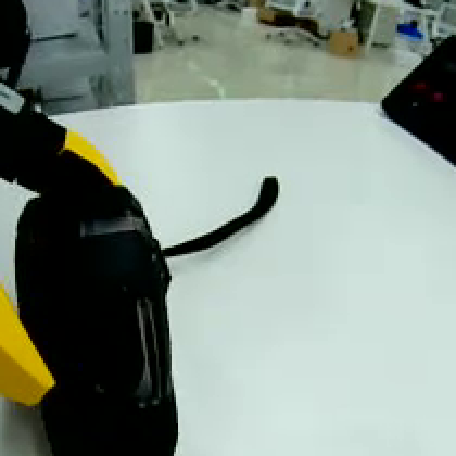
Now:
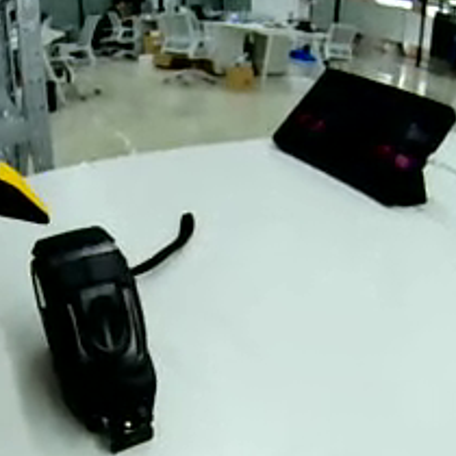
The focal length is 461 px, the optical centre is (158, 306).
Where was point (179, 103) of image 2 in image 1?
[279, 60]
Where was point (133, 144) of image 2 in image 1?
[225, 91]
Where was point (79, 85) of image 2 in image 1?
[177, 30]
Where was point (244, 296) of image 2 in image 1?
[329, 301]
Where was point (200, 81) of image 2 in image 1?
[304, 41]
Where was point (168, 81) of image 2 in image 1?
[270, 37]
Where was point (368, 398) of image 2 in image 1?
out of view
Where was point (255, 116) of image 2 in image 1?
[356, 83]
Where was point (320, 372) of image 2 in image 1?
[412, 433]
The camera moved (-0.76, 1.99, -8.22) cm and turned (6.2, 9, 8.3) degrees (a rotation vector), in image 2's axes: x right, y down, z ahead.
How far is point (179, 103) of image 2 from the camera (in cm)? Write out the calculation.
Same point in image 1: (279, 60)
Lens distortion: too large to triangulate
Estimated depth ≈ 348.8 cm
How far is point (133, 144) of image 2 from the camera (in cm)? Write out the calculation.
Same point in image 1: (225, 91)
Lens distortion: too large to triangulate
Estimated depth ≈ 274.0 cm
